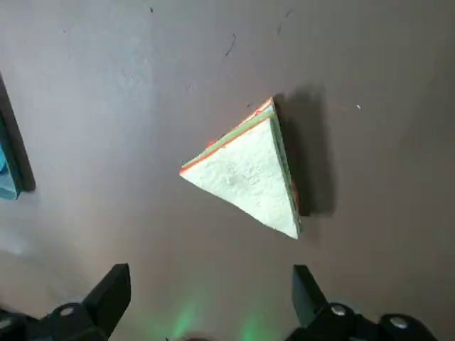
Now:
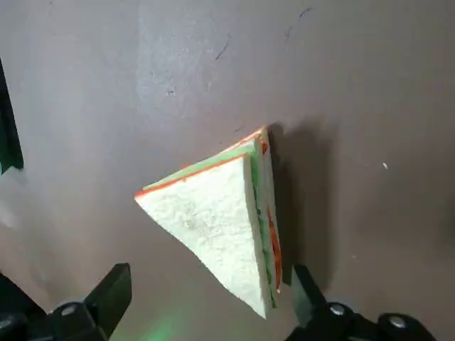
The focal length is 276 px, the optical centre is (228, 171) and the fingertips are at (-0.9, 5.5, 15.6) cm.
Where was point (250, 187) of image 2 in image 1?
[275, 140]
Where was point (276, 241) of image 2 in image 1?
[292, 181]
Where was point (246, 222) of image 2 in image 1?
[276, 165]
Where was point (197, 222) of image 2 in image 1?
[237, 177]
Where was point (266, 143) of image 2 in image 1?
[274, 109]
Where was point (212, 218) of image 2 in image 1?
[249, 170]
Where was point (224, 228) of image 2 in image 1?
[259, 175]
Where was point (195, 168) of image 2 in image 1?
[231, 135]
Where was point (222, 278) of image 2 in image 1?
[260, 217]
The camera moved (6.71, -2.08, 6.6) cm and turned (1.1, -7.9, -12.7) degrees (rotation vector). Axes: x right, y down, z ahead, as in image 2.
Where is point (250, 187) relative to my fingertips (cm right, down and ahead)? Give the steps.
In image 1: (275, 140)
Lens distortion: small
Without the rotation = (275, 140) rotated by (-1.1, 7.9, 12.7) degrees = (320, 160)
Shift in x = 320 - 250 = 70 px
Pixels from centre = 320 - 228 = 92 px
Depth = (focal length × move right - pixels from centre × move ahead) / shift = (276 × 6.71 - 92 × 6.6) / 70 = (1851.96 - 607.2) / 70 = 1244.76 / 70 = 17.8 cm
Right of the camera = (x - centre x) × depth / focal length = (250 - 228) × 17.8 / 276 = 1.4 cm
Down from the camera = (y - centre y) × depth / focal length = (187 - 171) × 17.8 / 276 = 1.0 cm
Offset = (right, down, depth) - fingertips = (1.4, 1.0, 17.8) - (-0.9, 5.5, 15.6) = (2.3, -4.5, 2.2) cm
If I closed now, would that point be between the fingertips? no
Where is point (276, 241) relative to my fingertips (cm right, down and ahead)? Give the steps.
In image 1: (292, 181)
Lens distortion: small
Without the rotation = (292, 181) rotated by (-1.1, 7.9, 12.7) degrees = (329, 206)
Shift in x = 329 - 276 = 53 px
Pixels from centre = 329 - 228 = 101 px
Depth = (focal length × move right - pixels from centre × move ahead) / shift = (276 × 6.71 - 101 × 6.6) / 53 = (1851.96 - 666.6) / 53 = 1185.36 / 53 = 22.4 cm
Right of the camera = (x - centre x) × depth / focal length = (276 - 228) × 22.4 / 276 = 3.9 cm
Down from the camera = (y - centre y) × depth / focal length = (241 - 171) × 22.4 / 276 = 5.7 cm
Offset = (right, down, depth) - fingertips = (3.9, 5.7, 22.4) - (-0.9, 5.5, 15.6) = (4.8, 0.2, 6.8) cm
If I closed now, would that point be between the fingertips? no
